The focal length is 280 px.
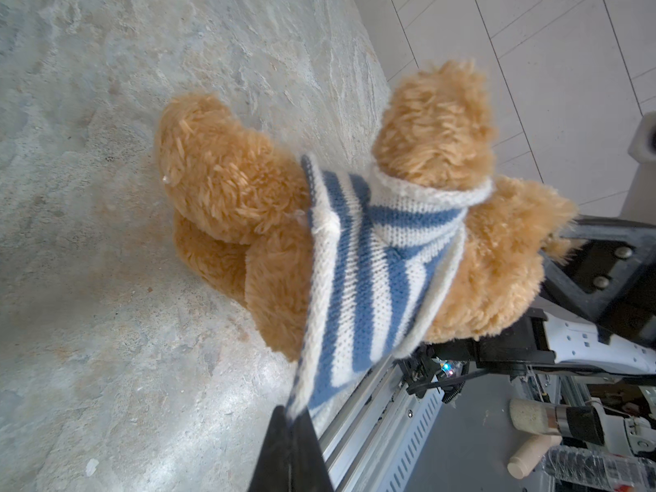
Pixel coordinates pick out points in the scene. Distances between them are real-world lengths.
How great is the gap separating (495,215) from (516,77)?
1.928ft

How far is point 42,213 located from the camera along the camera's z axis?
0.560 feet

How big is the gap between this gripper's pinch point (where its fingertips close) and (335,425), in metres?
0.266

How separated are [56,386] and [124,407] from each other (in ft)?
0.149

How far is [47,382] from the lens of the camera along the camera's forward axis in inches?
5.95

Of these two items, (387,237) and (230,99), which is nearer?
(387,237)

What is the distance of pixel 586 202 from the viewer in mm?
600

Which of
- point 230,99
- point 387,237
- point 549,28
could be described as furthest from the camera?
point 549,28

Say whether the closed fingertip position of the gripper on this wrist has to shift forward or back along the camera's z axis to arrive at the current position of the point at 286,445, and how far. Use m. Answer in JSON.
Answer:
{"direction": "back", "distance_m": 0.020}

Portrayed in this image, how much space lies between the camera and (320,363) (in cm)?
8.6

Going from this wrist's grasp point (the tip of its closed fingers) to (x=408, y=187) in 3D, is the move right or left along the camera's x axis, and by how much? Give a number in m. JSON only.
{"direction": "right", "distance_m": 0.039}

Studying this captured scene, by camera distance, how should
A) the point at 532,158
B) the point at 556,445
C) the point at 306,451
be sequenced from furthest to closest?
the point at 556,445 > the point at 532,158 > the point at 306,451

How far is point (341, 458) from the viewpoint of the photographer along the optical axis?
0.304 m

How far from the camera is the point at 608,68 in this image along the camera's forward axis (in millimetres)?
536

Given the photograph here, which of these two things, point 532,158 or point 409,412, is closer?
point 409,412

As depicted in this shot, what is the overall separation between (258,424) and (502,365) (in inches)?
13.39

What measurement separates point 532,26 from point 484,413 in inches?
26.18

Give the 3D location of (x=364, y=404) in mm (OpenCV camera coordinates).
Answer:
(44, 190, 353)

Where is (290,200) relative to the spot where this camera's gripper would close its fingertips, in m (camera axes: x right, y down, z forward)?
(-0.002, -0.072, 0.019)

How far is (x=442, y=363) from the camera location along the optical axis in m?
0.488

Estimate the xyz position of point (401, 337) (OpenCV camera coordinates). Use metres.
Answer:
(0.027, 0.034, 0.110)

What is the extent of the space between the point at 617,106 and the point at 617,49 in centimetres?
7.9

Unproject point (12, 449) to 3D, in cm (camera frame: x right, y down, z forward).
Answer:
(-19.0, 11.5, 13.3)

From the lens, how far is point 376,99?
0.587 metres

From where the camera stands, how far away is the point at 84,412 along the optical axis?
0.160 meters

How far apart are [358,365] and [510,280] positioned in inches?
3.59

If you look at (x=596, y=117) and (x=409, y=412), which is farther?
(x=596, y=117)
